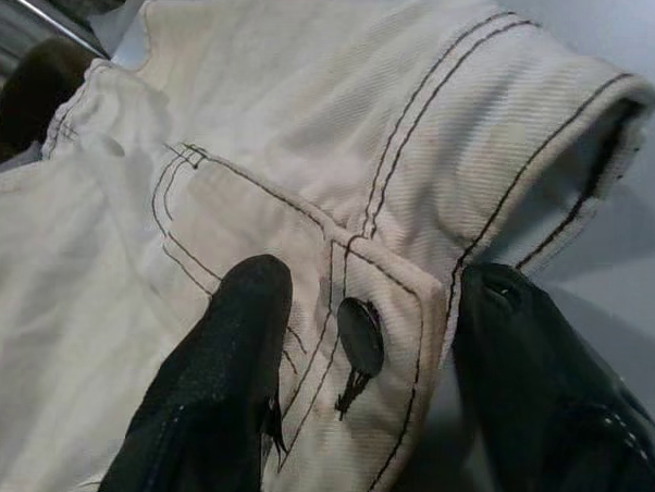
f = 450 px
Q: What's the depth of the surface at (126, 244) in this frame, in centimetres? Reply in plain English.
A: The surface at (126, 244) sits 18.2 cm from the camera.
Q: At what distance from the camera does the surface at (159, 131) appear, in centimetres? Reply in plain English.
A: The camera is separated from the surface at (159, 131) by 24.3 cm.
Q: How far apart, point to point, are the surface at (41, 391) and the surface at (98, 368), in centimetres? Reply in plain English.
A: The vector from the surface at (41, 391) to the surface at (98, 368) has a length of 3.0 cm.
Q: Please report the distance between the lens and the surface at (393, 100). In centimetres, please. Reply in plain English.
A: The camera depth at the surface at (393, 100) is 10.3 cm.
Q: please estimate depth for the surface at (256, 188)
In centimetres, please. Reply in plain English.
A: The camera is separated from the surface at (256, 188) by 13.1 cm.
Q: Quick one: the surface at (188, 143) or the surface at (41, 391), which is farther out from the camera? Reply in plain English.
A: Between the surface at (41, 391) and the surface at (188, 143), the object deeper in the scene is the surface at (188, 143).
